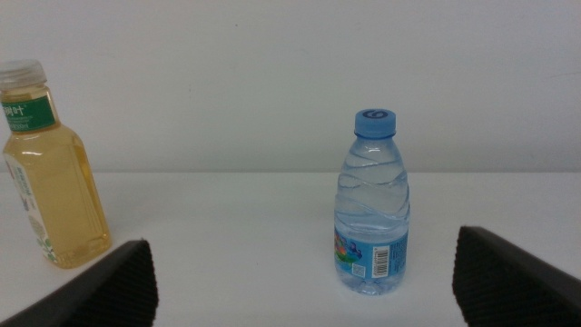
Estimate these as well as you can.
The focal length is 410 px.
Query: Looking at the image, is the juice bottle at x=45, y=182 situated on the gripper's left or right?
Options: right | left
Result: left
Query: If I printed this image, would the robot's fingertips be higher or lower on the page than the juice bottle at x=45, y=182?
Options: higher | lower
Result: lower
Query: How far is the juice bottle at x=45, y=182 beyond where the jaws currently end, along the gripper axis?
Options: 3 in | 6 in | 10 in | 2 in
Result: 10 in
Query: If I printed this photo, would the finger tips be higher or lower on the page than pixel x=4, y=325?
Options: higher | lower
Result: higher
